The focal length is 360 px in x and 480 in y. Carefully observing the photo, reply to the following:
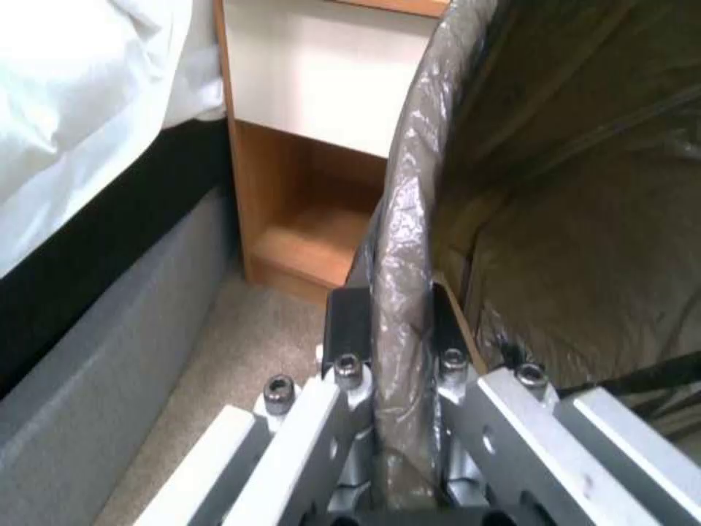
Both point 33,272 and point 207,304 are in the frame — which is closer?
point 33,272

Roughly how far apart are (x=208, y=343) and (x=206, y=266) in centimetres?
11.0

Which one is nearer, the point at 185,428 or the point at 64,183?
the point at 64,183

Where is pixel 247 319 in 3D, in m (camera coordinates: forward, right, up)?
(0.713, -0.201, -0.081)

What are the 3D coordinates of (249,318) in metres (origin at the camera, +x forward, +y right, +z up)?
(0.714, -0.198, -0.080)

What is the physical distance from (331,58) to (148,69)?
0.771ft

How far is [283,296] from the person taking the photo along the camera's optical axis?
29.73 inches

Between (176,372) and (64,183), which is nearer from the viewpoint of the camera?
(64,183)

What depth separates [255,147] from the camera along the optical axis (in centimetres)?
66.9

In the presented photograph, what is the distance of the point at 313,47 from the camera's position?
49.9cm

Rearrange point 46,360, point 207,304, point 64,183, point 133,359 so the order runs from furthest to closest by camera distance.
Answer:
point 207,304 > point 133,359 > point 46,360 > point 64,183

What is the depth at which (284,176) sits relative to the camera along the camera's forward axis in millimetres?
795

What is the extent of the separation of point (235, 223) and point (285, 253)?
0.129 meters

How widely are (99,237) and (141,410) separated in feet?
0.715

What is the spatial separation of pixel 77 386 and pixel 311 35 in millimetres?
457

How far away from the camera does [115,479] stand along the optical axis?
0.510m

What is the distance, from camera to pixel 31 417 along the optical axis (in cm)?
40.0

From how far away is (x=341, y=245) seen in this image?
0.766 meters

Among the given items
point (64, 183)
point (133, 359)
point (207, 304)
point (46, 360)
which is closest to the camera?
point (64, 183)

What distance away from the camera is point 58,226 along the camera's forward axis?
0.352 m

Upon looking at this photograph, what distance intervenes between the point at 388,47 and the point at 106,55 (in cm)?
31.8

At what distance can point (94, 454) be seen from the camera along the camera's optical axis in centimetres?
47.3

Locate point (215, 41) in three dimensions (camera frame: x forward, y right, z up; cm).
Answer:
(53.7, -20.1, 25.6)
